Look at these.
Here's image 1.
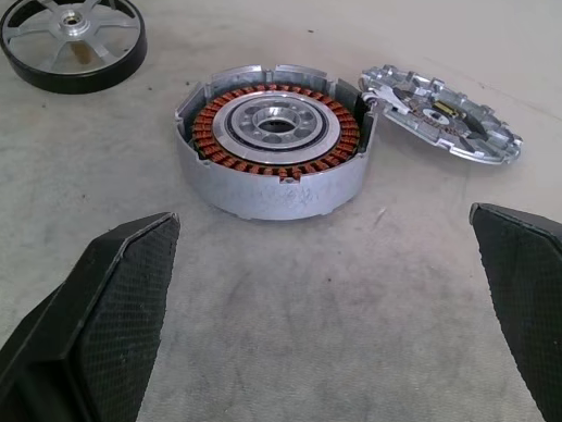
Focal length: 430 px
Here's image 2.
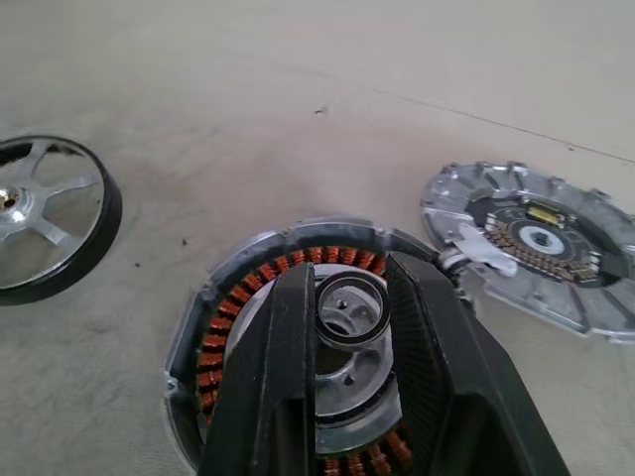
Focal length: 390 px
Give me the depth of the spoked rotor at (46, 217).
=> 18.6cm
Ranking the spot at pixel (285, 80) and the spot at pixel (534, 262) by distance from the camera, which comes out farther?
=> the spot at pixel (285, 80)
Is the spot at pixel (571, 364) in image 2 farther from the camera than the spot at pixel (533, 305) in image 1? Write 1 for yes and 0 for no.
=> 1
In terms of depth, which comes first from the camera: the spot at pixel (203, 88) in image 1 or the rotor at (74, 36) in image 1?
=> the spot at pixel (203, 88) in image 1
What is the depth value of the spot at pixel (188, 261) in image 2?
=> 17.3cm
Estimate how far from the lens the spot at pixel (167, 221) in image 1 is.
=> 9.8cm
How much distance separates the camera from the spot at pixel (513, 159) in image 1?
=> 20.2cm
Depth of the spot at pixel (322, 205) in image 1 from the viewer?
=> 17.9cm
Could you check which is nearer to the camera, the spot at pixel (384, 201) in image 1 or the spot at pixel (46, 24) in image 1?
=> the spot at pixel (384, 201) in image 1
